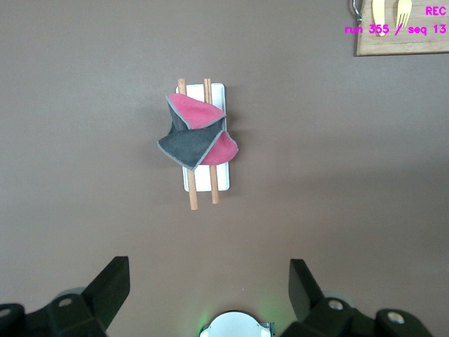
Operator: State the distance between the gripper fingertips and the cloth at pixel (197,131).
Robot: 34.4 centimetres.
